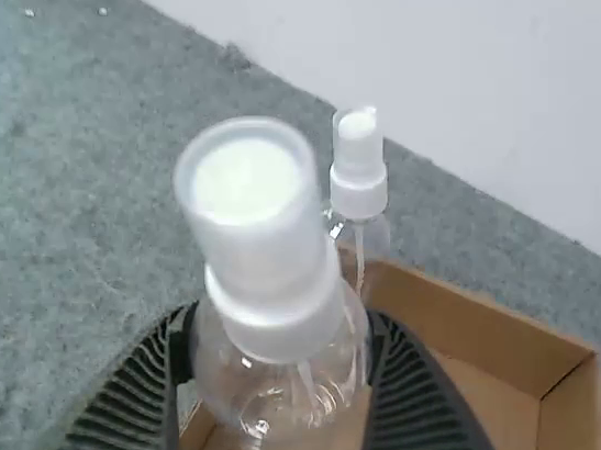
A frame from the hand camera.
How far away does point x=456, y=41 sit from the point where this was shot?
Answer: 34.9 centimetres
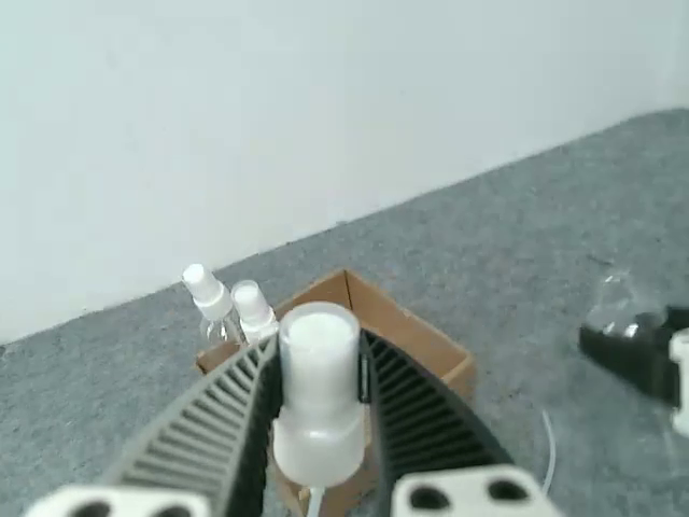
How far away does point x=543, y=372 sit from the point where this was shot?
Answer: 40.5 centimetres
